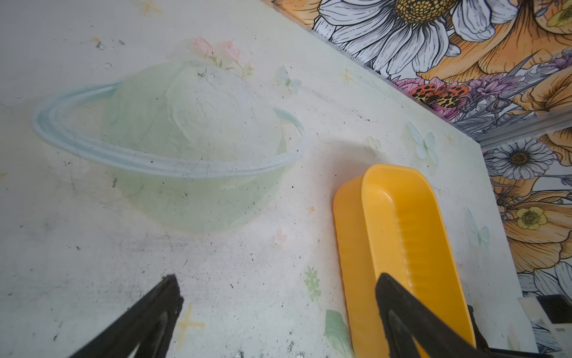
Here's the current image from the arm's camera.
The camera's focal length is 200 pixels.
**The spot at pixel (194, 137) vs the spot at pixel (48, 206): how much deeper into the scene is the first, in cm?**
about 7 centimetres

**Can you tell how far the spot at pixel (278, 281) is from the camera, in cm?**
about 23 centimetres

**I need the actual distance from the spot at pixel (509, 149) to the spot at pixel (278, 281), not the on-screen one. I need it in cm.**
about 87 centimetres

